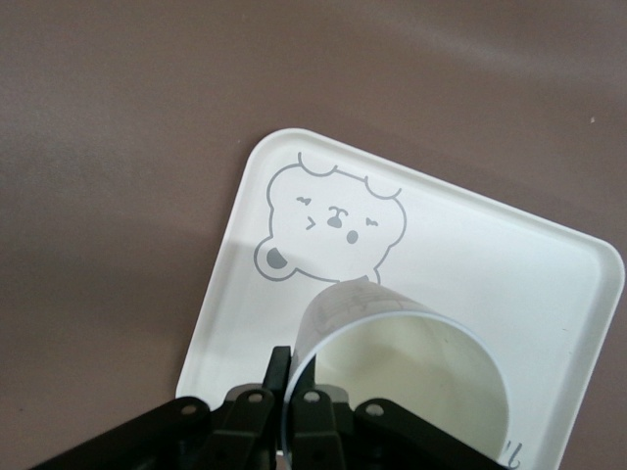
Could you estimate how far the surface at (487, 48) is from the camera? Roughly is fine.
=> Approx. 28 centimetres.
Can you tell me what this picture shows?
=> A black gripper holds the rim of a white cup over a pale tray with a cartoon animal face on it, all against a brown surface.
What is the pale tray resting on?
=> The tray is on a plain brown surface.
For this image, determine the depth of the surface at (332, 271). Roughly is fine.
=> Approx. 27 centimetres.
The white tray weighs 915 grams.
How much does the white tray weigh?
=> 915 grams
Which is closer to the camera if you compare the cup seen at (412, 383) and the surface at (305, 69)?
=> The cup seen at (412, 383).
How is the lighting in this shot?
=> Rather dim, with soft shadows
